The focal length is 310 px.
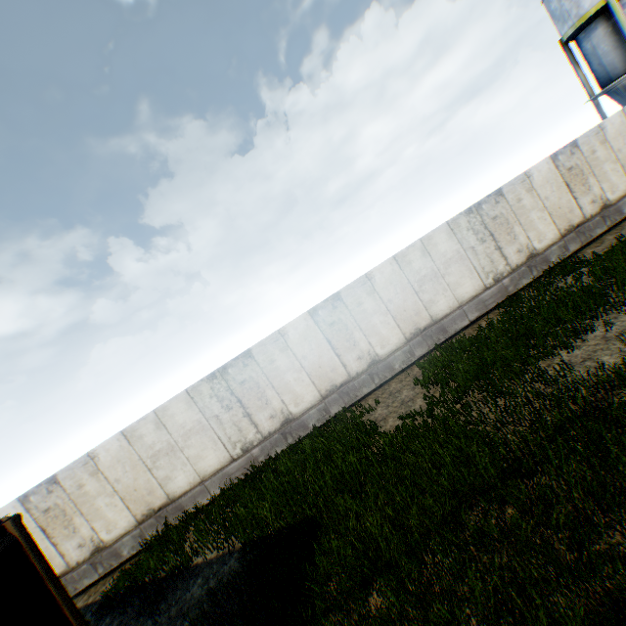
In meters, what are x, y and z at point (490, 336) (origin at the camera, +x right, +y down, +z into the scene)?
(5.07, 0.68, 8.94)

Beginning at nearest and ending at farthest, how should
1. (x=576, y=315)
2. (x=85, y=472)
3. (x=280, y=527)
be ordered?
(x=280, y=527) → (x=576, y=315) → (x=85, y=472)

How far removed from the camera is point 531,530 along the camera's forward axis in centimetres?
419

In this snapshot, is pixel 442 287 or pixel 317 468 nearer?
pixel 317 468

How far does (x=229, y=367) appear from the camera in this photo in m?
10.7

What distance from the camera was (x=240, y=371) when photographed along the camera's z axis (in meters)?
10.7

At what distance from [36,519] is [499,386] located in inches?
565

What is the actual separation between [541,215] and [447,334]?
5.88 metres

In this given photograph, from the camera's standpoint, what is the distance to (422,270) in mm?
11438

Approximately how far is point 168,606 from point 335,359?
7609 millimetres

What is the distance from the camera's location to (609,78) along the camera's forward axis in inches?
824

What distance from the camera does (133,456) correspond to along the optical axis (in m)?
10.4

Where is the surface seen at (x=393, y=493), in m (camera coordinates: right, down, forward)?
(1.48, 3.31, 5.74)

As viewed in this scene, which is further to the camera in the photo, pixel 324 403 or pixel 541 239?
pixel 541 239

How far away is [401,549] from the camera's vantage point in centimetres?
479

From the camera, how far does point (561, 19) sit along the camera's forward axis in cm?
2103

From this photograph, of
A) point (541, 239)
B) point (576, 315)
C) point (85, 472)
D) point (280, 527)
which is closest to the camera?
point (280, 527)

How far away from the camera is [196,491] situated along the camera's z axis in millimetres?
10547

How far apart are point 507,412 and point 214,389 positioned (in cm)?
847

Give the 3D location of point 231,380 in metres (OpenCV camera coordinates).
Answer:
(-2.79, 2.29, 10.70)

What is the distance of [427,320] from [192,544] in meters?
10.0

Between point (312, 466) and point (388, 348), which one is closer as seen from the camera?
point (312, 466)

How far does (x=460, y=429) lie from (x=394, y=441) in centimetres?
150
